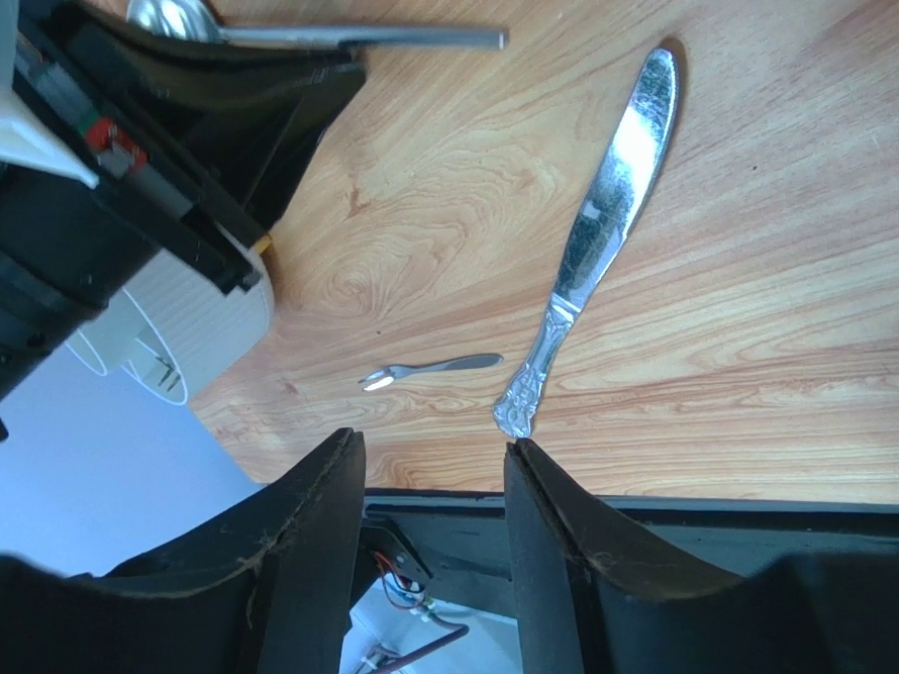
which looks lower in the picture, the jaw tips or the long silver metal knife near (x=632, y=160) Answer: the jaw tips
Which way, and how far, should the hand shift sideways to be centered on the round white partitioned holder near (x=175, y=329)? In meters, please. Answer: 0.145 meters to the left
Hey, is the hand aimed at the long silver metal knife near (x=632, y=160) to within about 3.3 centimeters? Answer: no
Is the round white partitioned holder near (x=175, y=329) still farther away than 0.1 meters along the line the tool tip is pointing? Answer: yes
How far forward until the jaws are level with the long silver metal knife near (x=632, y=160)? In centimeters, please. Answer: 10.6 centimeters
